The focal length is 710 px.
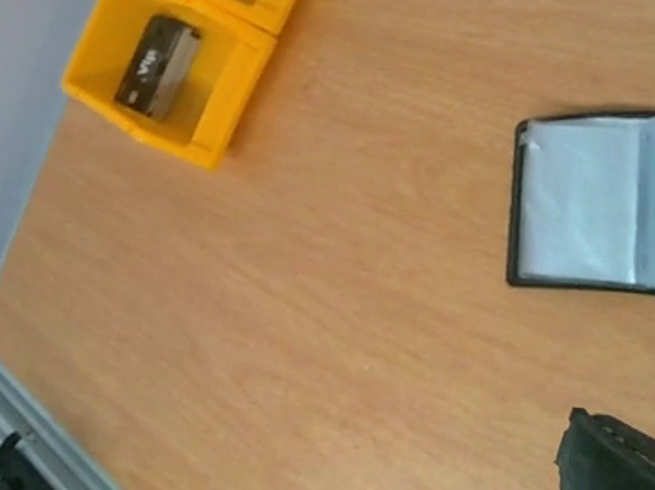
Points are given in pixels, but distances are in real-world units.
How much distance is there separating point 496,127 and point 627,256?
0.12 meters

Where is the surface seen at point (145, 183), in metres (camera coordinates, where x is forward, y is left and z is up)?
(0.644, 0.170, 0.058)

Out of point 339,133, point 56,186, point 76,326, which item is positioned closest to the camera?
point 339,133

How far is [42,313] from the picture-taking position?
27.34 inches

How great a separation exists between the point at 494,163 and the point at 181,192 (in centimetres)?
27.8

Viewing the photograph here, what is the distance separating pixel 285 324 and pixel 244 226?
0.09 meters

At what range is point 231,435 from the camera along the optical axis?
54.2 cm

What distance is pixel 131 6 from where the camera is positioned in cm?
62.6

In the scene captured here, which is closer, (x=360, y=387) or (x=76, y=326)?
(x=360, y=387)

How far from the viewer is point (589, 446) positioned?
93 millimetres

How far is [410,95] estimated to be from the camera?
1.676ft

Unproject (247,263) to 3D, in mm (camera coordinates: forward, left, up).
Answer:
(563, 65, -15)

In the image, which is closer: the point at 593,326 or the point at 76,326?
the point at 593,326

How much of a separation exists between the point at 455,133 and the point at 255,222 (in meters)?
0.17

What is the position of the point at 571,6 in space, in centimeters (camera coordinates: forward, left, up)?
(46.0, -15.3, 15.2)

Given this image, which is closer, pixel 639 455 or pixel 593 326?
pixel 639 455

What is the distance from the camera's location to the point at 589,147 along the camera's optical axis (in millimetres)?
425

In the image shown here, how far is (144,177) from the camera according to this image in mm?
646

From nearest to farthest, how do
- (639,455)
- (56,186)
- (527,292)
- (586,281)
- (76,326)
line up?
(639,455), (586,281), (527,292), (76,326), (56,186)

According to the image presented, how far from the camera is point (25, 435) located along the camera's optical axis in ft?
2.20

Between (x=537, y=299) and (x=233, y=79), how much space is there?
27.9cm

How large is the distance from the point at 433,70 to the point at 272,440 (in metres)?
0.29

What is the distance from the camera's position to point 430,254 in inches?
18.98
